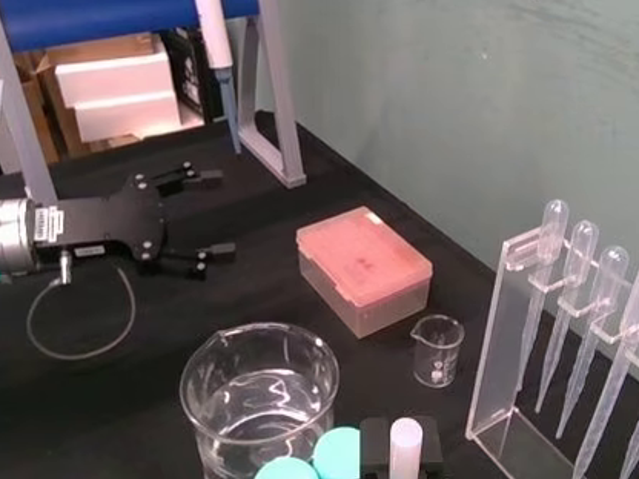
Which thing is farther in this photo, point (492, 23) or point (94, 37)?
point (492, 23)

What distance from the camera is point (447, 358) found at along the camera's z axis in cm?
49.0

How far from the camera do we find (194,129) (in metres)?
0.916

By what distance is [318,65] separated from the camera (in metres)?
1.410

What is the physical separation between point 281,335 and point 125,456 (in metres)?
0.169

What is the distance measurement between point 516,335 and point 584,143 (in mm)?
493

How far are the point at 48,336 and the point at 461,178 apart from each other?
0.734m

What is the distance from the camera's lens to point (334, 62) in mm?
1344

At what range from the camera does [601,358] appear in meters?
0.533

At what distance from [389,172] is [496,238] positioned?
0.329m

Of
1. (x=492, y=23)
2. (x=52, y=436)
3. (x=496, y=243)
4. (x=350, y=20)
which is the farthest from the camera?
(x=350, y=20)

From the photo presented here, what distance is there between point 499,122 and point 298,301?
0.513 m

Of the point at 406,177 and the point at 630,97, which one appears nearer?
the point at 630,97

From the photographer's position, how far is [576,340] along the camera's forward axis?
1.812 feet

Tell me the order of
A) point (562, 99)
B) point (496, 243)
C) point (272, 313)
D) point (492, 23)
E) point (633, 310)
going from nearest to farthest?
1. point (633, 310)
2. point (272, 313)
3. point (562, 99)
4. point (492, 23)
5. point (496, 243)

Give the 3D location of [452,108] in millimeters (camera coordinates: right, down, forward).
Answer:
(231, -228, 1029)

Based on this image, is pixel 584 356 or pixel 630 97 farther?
pixel 630 97

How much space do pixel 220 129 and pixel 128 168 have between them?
154 mm

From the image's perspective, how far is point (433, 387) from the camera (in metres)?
0.512

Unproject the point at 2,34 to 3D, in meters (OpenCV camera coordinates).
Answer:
(-0.293, -0.191, 0.572)

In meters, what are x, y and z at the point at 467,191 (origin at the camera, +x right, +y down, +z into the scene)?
(0.266, -0.087, 1.068)

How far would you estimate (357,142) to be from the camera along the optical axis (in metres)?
1.373

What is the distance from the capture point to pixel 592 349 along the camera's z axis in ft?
1.106
